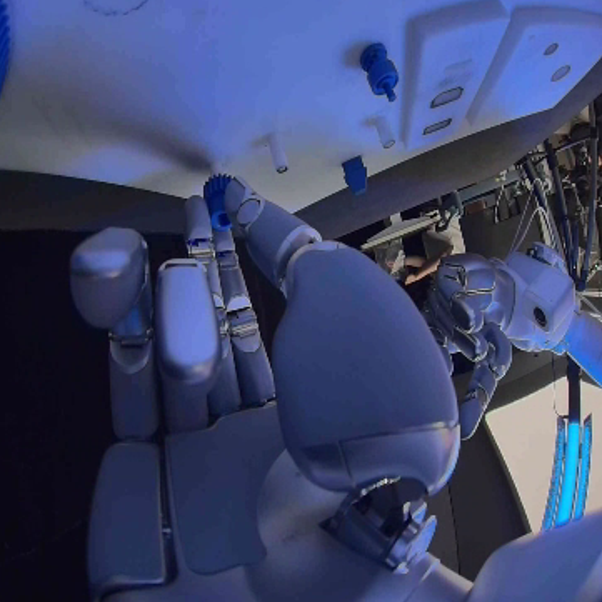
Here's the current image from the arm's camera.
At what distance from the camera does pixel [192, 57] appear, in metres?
0.05 m
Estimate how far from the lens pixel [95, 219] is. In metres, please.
0.12 m
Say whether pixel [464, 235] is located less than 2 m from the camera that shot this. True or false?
True
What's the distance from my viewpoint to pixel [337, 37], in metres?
0.06 m
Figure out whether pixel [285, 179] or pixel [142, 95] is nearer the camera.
Pixel [142, 95]
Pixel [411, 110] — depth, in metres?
0.12 m
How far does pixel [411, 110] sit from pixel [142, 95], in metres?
0.15 m
